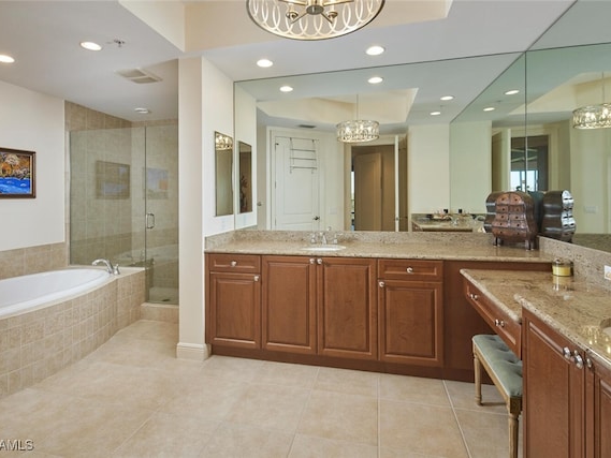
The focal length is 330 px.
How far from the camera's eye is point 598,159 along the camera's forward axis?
191 cm

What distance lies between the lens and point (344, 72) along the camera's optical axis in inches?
114

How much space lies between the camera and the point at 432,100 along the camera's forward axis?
2990mm

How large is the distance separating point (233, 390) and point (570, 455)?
6.11 ft

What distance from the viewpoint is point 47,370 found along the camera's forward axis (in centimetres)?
242

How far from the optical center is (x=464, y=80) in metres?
2.88

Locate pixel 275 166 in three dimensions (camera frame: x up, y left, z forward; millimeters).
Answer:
(633, 307, 3363)

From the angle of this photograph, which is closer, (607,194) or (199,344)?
(607,194)

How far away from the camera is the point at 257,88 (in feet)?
10.5

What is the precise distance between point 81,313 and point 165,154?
2.13 meters

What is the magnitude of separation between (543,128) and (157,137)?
403 cm

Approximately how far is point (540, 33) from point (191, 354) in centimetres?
353

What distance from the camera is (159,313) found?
3672mm

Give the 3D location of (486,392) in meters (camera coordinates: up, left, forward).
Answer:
(-1.12, -1.24, 2.28)

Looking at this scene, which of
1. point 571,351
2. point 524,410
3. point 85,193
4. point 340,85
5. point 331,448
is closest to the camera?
point 571,351

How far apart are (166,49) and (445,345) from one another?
119 inches

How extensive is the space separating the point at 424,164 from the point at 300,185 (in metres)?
1.18

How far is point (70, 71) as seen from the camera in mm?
2867

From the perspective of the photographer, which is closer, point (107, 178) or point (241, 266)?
point (241, 266)

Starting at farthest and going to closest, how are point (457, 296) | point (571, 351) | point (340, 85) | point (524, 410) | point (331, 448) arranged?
point (340, 85) → point (457, 296) → point (331, 448) → point (524, 410) → point (571, 351)

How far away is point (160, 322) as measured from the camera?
364cm

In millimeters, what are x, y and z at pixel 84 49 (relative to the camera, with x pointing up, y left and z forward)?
(1343, 1657, 2466)

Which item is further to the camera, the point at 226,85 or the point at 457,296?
the point at 226,85
